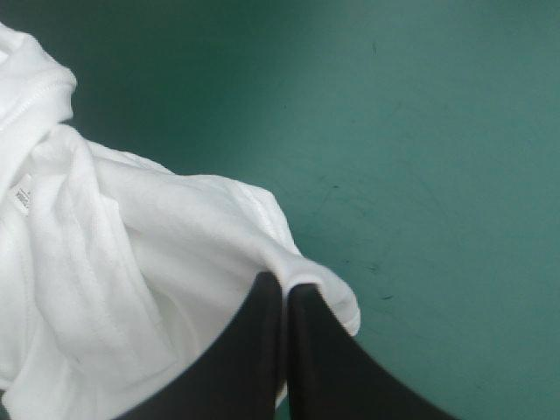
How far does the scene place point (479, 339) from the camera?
313 mm

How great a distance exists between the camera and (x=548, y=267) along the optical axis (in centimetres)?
31.8

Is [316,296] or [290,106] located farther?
[290,106]

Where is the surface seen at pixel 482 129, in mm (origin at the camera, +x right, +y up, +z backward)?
(156, 46, -333)

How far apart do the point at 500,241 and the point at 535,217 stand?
0.03 m

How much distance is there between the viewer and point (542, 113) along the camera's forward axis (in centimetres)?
33.3

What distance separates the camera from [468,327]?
12.37 inches

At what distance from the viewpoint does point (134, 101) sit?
346mm

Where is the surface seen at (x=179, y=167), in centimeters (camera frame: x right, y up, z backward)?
(-7.7, 1.7, -33.7)

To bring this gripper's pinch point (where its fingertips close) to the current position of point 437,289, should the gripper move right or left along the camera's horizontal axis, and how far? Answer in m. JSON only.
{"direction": "right", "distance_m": 0.115}

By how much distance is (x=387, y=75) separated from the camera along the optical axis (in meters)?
0.34

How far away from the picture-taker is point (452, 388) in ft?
1.01

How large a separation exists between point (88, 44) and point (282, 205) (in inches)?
8.07

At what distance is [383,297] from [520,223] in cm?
11.5

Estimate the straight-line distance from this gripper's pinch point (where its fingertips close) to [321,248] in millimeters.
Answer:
206

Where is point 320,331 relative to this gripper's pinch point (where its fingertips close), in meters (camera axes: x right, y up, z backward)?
(0.007, 0.004, 0.035)

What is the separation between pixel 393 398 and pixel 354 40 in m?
0.32

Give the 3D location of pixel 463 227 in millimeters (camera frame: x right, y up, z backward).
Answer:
(137, -29, -324)

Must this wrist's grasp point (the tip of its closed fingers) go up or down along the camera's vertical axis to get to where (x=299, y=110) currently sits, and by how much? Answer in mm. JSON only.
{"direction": "up", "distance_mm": 94}

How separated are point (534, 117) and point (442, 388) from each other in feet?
0.70

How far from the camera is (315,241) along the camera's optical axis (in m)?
0.33

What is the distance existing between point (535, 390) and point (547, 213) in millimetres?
127

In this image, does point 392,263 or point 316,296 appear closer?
point 316,296

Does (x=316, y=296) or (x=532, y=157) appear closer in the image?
(x=316, y=296)

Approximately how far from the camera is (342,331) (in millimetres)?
88
